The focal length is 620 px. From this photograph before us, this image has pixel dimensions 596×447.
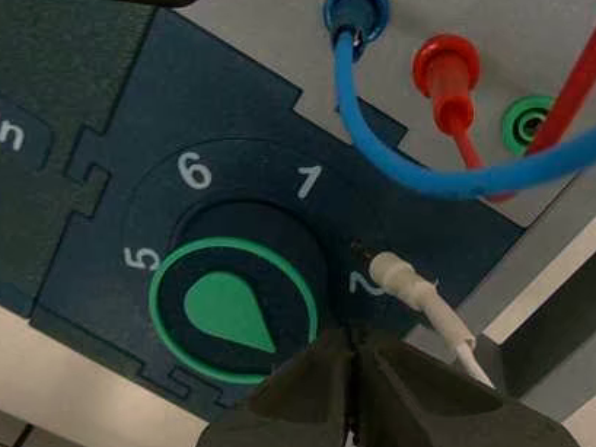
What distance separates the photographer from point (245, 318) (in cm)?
14.8

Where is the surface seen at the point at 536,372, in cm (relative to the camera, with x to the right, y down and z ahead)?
(6.7, 4.2, 17.1)

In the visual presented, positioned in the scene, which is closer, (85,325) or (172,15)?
(172,15)

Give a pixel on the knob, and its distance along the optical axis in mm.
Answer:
(230,309), 148 mm

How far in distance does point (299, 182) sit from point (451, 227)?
0.039 meters

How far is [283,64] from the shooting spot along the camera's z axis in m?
0.140

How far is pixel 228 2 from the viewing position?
0.446ft

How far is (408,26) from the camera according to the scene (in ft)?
0.430

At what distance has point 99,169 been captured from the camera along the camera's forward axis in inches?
6.37

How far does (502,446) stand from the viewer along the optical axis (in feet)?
0.257

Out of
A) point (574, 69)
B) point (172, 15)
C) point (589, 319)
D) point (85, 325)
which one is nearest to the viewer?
point (574, 69)

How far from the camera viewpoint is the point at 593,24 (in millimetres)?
123

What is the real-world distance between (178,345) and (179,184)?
0.041m

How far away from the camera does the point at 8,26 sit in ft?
0.487

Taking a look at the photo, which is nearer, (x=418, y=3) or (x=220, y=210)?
(x=418, y=3)

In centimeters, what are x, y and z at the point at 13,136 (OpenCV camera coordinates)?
(-7.3, -2.3, 16.2)

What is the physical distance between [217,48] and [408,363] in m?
0.081

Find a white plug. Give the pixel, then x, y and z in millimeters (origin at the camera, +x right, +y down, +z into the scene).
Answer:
[405,284], at (23, 13, 129)
